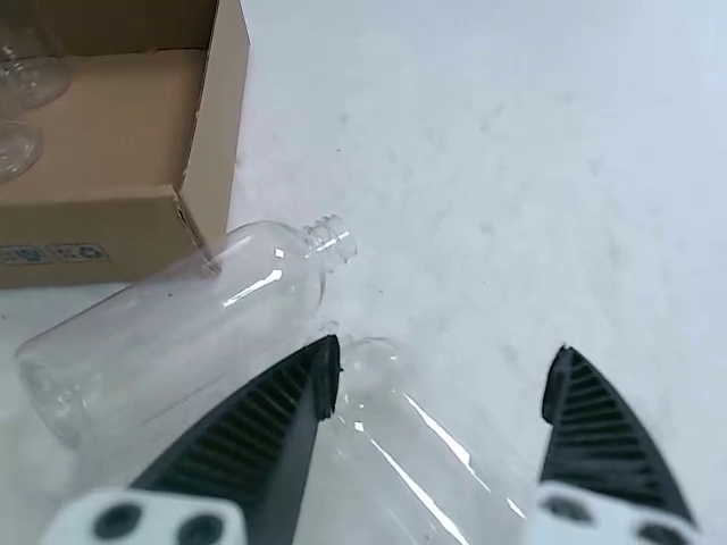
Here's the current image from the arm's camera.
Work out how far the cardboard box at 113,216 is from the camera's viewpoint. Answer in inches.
6.8
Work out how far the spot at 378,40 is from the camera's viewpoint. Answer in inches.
11.2
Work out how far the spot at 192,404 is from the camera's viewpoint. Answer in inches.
7.3
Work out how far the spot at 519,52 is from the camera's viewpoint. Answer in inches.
10.8
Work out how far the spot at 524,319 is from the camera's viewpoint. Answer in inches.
7.8
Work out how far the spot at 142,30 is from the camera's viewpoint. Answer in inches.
10.6
